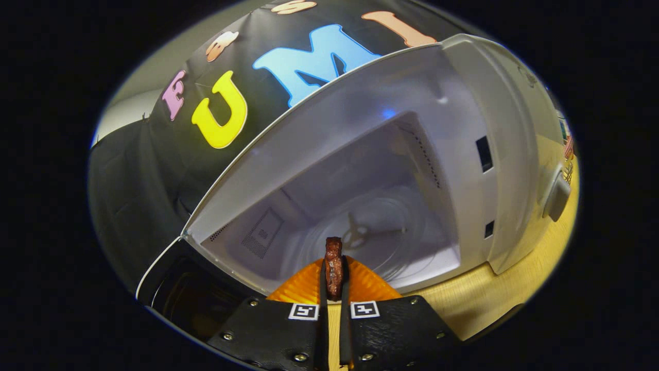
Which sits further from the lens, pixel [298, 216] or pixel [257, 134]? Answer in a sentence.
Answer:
Between pixel [257, 134] and pixel [298, 216], the more distant from the lens is pixel [257, 134].
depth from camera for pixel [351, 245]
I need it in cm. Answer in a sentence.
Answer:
The z-distance from the camera to pixel [351, 245] is 24.9 centimeters.
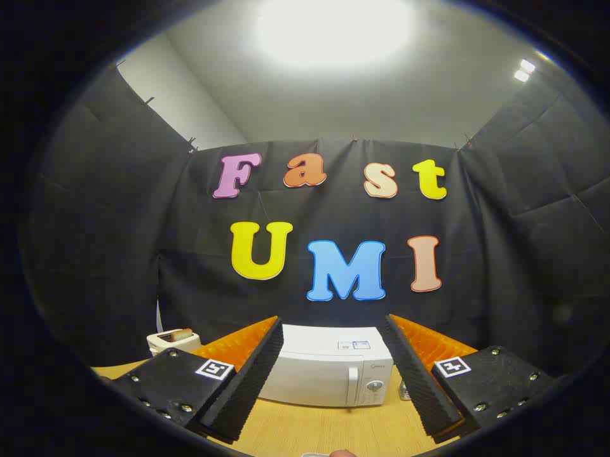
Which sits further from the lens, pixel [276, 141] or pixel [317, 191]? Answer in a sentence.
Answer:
Between pixel [317, 191] and pixel [276, 141], the more distant from the lens is pixel [276, 141].
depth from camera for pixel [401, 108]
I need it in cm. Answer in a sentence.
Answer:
The z-distance from the camera to pixel [401, 108] is 176.7 centimeters.
